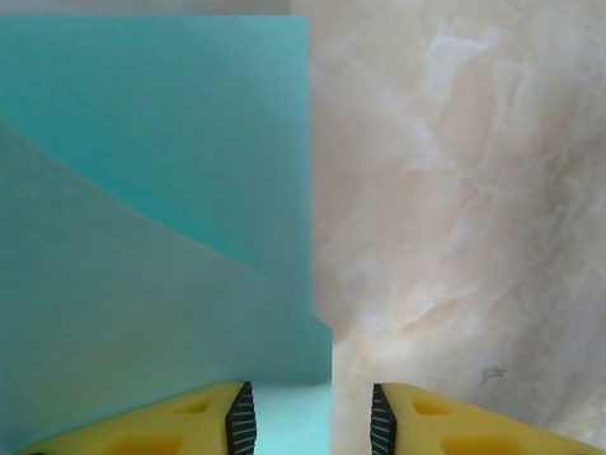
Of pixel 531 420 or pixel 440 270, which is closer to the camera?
pixel 440 270

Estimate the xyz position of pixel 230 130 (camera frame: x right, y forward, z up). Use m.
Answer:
(-0.011, 0.074, 0.014)

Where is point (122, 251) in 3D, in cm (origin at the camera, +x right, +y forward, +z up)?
(-2.5, 6.9, -0.3)

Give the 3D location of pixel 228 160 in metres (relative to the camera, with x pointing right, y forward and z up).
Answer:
(-0.011, 0.075, 0.010)

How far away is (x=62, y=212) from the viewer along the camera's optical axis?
0.063 metres

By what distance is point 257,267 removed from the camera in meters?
0.085

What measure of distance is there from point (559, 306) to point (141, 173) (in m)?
0.168

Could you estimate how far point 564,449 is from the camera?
6.5 centimetres

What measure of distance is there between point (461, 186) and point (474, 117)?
16mm

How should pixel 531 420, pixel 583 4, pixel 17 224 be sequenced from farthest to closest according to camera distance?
pixel 531 420 → pixel 583 4 → pixel 17 224

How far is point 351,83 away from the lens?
90 mm

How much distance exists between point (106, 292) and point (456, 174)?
8.4cm

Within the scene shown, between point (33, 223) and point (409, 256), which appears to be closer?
point (33, 223)

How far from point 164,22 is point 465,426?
0.227ft

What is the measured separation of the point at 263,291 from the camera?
3.43 inches

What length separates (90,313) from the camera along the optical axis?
69 millimetres

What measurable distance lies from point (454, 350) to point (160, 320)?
94mm

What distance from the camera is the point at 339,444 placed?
0.391 ft

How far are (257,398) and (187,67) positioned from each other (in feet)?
0.200

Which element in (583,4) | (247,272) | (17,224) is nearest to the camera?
(17,224)

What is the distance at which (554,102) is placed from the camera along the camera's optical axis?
139 mm

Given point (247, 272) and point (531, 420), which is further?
point (531, 420)

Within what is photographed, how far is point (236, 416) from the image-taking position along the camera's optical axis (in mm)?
83
